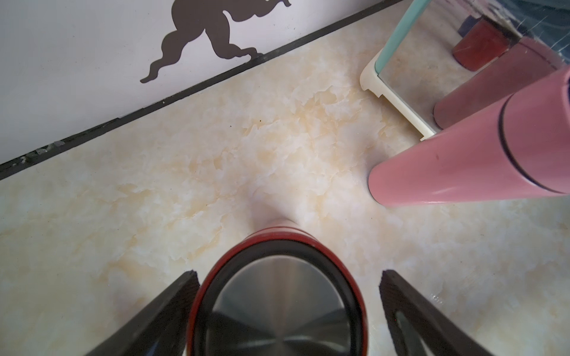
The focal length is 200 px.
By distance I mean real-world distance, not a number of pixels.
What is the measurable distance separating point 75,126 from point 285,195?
334 mm

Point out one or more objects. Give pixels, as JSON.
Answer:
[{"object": "upright red thermos", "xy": [278, 302]}]

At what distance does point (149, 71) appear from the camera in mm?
287

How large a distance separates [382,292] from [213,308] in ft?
0.250

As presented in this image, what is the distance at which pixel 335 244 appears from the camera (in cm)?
28.2

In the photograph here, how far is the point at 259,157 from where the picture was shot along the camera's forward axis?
0.302 m

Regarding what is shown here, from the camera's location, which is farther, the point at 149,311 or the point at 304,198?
the point at 304,198

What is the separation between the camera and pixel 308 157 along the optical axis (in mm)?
304

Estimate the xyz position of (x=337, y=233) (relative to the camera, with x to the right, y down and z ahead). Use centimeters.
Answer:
(7.1, 8.4, 28.5)

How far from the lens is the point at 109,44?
0.779 ft

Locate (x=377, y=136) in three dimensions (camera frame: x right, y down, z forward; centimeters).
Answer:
(14.2, -5.1, 31.5)

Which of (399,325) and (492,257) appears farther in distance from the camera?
(492,257)

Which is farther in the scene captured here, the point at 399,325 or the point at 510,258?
the point at 510,258

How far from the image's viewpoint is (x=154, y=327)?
6.5cm

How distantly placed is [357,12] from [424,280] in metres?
0.440

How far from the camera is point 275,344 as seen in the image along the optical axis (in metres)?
0.069

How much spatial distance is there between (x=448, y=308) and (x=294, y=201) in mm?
249

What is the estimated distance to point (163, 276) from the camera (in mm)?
266
